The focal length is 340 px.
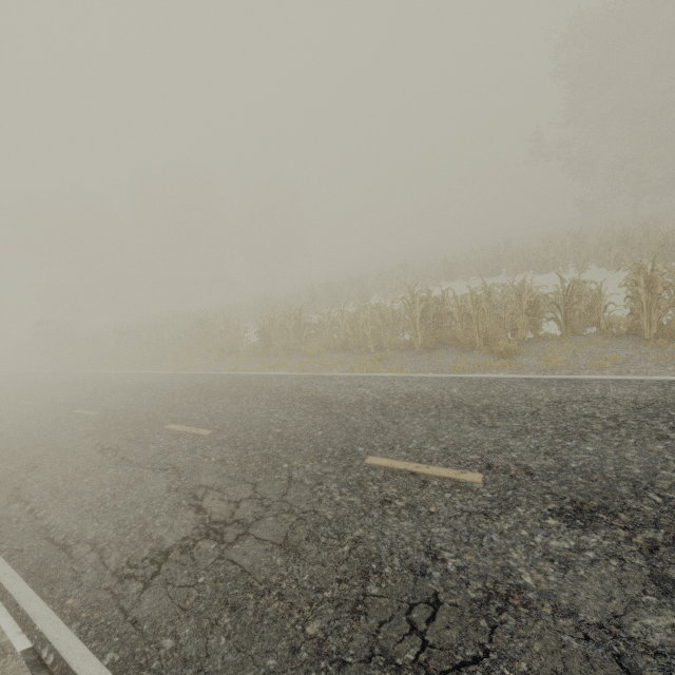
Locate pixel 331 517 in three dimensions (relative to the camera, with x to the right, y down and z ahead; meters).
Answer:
(-0.08, 2.40, 4.51)

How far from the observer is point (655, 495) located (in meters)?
3.75

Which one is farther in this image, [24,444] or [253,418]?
[24,444]

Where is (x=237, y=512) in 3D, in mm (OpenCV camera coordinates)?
(-1486, 2602, 5031)

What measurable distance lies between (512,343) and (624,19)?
30940mm

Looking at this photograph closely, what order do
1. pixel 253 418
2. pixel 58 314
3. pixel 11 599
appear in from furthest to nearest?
pixel 58 314
pixel 253 418
pixel 11 599

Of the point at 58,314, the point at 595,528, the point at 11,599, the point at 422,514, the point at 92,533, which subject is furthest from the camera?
the point at 58,314

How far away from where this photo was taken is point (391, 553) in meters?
3.80

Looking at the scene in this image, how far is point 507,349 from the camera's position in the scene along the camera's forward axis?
8812 mm

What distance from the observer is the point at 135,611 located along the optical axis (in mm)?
3906

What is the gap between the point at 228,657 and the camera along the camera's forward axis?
3.21m

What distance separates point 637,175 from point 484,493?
107ft

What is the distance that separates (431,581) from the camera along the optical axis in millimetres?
3404

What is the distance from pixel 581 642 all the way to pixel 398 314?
10924 mm

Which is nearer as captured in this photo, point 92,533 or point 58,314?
point 92,533

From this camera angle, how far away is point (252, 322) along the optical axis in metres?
24.2

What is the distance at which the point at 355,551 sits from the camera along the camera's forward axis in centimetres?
394

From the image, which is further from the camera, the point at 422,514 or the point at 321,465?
the point at 321,465

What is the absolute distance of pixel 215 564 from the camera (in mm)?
4234

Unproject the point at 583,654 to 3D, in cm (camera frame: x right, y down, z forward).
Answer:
(191, 245, 261)

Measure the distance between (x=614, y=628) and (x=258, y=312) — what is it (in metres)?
21.4
